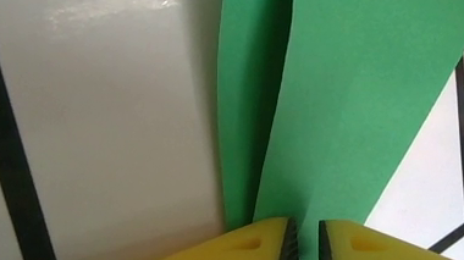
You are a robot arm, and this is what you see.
In the gripper frame, the vertical correction needed to align with the green paper at (257,0) is 2 in up.
